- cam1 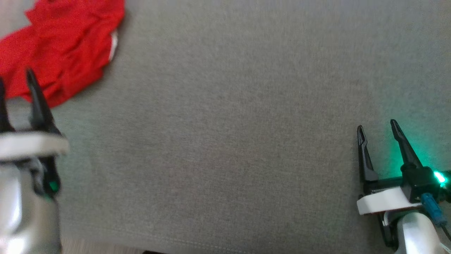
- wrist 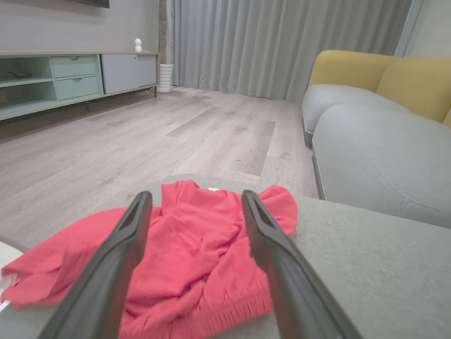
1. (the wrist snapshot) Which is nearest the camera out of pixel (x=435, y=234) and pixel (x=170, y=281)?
pixel (x=170, y=281)
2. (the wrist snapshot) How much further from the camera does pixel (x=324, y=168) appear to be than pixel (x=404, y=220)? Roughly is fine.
68cm
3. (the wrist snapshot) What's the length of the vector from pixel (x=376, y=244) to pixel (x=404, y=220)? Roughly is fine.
11cm
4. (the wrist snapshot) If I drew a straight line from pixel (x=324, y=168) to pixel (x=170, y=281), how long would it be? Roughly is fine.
97cm
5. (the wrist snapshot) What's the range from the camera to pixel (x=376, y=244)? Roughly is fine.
28cm
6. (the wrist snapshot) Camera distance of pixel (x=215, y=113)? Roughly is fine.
237cm
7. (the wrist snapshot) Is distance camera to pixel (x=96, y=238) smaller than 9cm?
no
